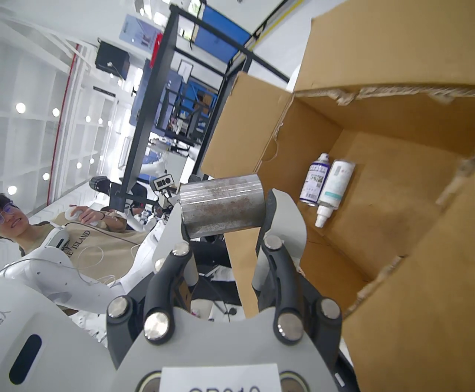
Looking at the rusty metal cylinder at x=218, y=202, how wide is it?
1.4 in
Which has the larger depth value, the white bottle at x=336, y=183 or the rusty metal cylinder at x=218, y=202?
The white bottle
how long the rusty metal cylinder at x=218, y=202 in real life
1.9 in
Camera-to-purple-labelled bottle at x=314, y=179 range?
15.1 in
